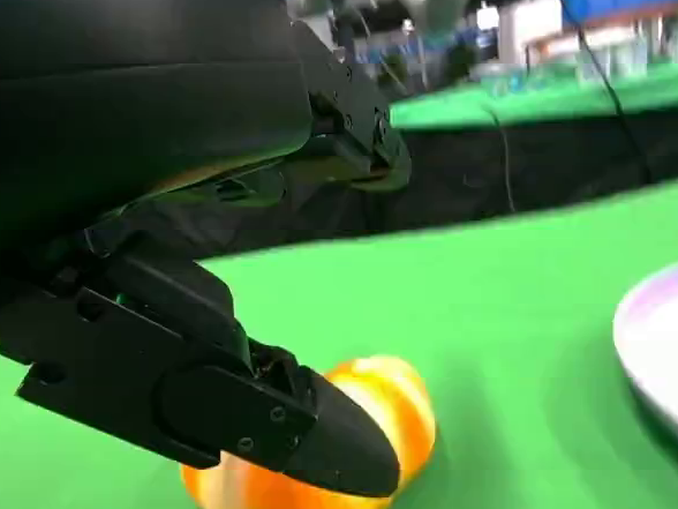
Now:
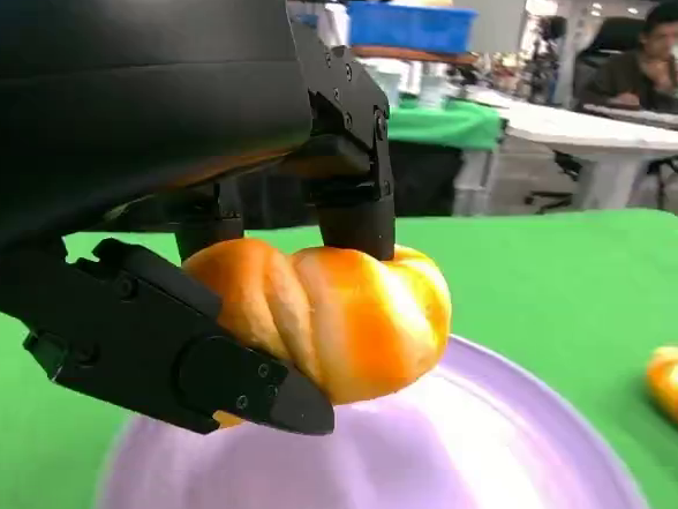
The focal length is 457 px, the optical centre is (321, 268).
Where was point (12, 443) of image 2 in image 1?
[482, 384]
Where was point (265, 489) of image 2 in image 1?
out of view
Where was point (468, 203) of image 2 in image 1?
out of view
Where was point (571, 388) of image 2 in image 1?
out of view
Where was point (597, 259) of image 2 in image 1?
out of view
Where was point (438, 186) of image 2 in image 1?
out of view
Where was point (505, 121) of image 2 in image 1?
out of view
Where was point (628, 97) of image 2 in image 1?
out of view
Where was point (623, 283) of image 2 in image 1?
out of view
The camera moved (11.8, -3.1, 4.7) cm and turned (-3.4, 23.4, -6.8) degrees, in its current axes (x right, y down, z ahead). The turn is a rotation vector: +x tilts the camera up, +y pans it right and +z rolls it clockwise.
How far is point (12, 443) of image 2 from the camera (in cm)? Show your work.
Match in image 1: (482, 384)
Lens distortion: small
Without the rotation = (482, 384) rotated by (3.4, -23.4, 6.8) degrees = (276, 357)
Disparity in x = 276 − 12 = 264 px
Pixels from centre = 276 − 321 = -45 px
Depth = (focal length × move right − pixels from centre × move ahead) ÷ disparity = (457 × 11.8 − (-45) × 4.7) ÷ 264 = (5392.6 − (-211.5)) ÷ 264 = 5604.1 ÷ 264 = 21.2 cm
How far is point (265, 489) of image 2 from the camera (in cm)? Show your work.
Match in image 1: out of view, so can't triangulate
Depth ≈ 18.8 cm
